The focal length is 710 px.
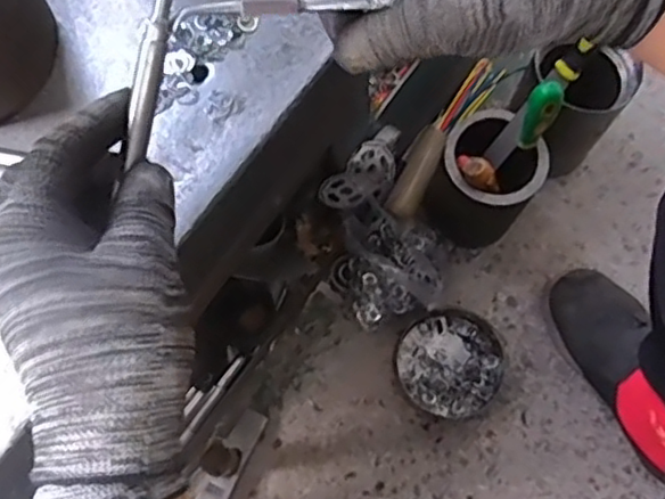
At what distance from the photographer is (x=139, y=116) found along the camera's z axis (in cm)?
31.5

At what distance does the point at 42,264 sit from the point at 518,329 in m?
0.686

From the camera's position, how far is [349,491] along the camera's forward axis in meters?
0.802

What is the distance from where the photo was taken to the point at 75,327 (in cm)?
26.1

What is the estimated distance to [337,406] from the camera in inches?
32.80

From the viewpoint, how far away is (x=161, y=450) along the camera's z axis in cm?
26.8

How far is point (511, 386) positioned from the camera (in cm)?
83.9

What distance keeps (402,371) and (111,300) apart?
618 mm

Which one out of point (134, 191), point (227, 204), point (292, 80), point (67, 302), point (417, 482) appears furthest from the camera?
point (417, 482)

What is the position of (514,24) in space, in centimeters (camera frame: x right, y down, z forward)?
(7.6, -9.5, 30.0)

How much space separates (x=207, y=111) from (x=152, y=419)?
24.7 centimetres

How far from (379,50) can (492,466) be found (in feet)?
2.014

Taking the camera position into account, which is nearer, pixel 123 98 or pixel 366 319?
pixel 123 98

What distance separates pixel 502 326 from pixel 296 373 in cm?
25.4

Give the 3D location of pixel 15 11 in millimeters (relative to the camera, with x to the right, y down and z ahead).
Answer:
(-187, -140, 420)

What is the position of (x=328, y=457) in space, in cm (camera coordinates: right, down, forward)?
(-0.5, 23.8, 81.4)

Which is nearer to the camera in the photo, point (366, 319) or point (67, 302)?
point (67, 302)

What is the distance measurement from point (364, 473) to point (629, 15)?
0.622 m

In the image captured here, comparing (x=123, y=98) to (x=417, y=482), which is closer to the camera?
(x=123, y=98)

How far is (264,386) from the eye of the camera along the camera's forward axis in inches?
32.85

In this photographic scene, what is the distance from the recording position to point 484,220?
897mm

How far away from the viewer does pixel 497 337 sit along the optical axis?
2.756ft

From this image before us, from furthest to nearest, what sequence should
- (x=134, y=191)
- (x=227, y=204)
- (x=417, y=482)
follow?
(x=417, y=482)
(x=227, y=204)
(x=134, y=191)
